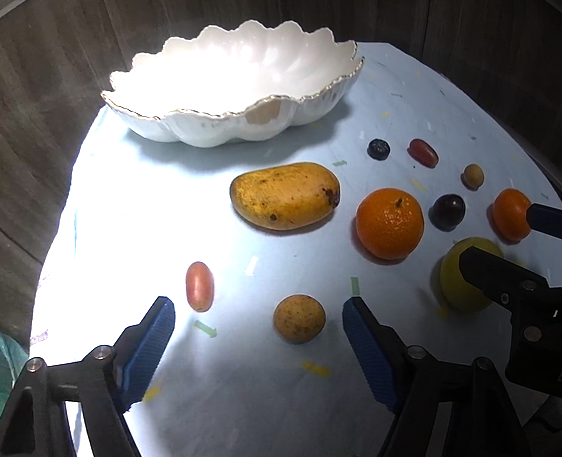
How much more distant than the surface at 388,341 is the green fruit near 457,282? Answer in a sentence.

The green fruit near 457,282 sits deeper in the scene than the surface at 388,341, by 1.9 inches.

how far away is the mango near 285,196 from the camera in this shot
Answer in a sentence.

Along the camera's viewing axis, the mango near 285,196 is 6.3 inches out.

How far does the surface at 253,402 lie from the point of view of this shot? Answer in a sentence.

Looking through the camera, the surface at 253,402 is about 4.7 inches away.

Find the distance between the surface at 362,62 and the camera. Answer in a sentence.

The distance between the lens and the surface at 362,62 is 7.8 inches.

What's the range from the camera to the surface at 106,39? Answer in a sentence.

The range from the camera to the surface at 106,39 is 11.2 inches.

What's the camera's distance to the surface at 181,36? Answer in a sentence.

The camera sees the surface at 181,36 at a depth of 15.6 inches.

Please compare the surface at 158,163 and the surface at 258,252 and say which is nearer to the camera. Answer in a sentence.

Looking at the surface at 158,163 and the surface at 258,252, what sits nearer the lens is the surface at 258,252.

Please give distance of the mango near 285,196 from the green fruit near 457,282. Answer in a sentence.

Going straight from the mango near 285,196 to the green fruit near 457,282 covers 4.7 inches.

